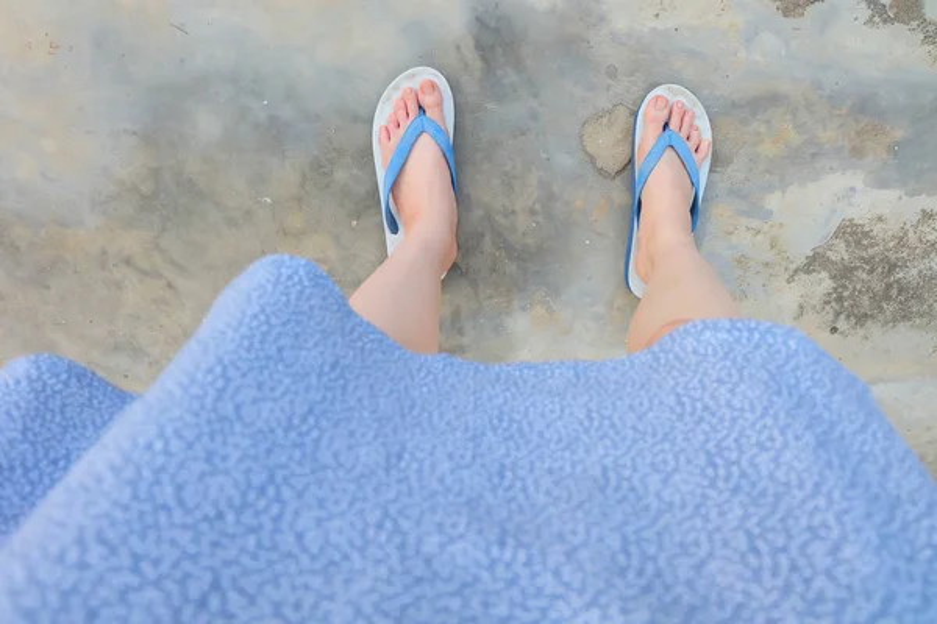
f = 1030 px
**Question:** How long is the flip flop sole near (637, 134) in reality?
**Answer:** 24 cm

**Question:** Work out how far the blue flip flop near (653, 161) is from the camera's viewpoint.
**Answer:** 118 cm

**Question:** What length does the blue flip flop near (653, 161) have?
**Answer:** 24 cm

**Question:** the blue flip flop near (653, 161), width
**Answer:** 9 cm

**Question:** how wide would u say the blue flip flop strap near (405, 153) is
**Answer:** 8 cm

**Question:** How far is the blue flip flop strap near (405, 153) to the flip flop sole near (637, 134)?
**Answer:** 27 cm

**Question:** Exceeds 5 cm in width: the flip flop sole near (637, 134)? (Y/N)
**Answer:** Y

